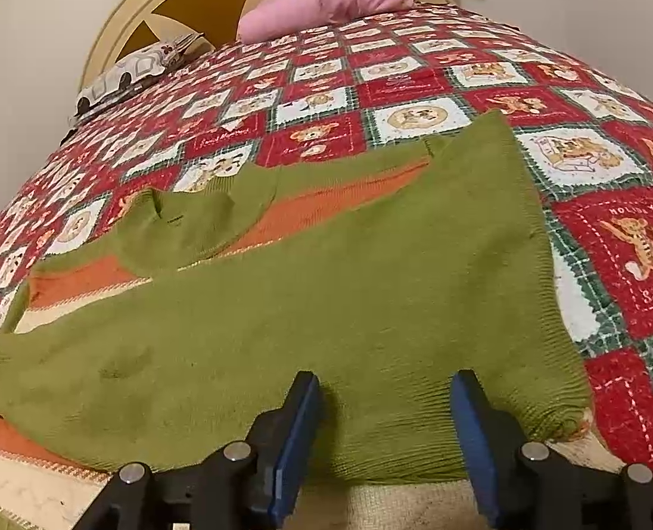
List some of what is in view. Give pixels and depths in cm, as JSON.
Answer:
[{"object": "bed", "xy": [646, 258], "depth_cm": 12.4}, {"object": "green sweater", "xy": [284, 295], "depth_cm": 16.3}]

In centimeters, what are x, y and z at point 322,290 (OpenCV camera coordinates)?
(-0.2, 1.1, 15.8)

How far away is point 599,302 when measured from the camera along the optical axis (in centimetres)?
11.9

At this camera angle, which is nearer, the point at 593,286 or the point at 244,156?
the point at 593,286

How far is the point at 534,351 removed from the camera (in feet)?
0.34

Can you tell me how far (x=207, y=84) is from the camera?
2.151 feet

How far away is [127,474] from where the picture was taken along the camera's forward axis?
2.60 inches

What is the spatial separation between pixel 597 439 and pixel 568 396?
20mm

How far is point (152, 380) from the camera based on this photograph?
15.1 centimetres

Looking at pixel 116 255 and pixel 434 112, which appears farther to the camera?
pixel 434 112

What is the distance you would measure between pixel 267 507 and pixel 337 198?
0.577 feet

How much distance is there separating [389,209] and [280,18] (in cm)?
103.5

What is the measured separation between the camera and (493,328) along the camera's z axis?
0.375 ft

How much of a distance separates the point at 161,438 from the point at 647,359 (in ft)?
0.65

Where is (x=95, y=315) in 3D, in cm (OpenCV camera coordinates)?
(-14.7, 2.8, 19.6)

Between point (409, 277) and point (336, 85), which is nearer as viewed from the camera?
point (409, 277)

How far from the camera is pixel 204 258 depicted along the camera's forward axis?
0.691 ft

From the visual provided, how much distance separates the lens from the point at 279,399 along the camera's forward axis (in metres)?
0.13
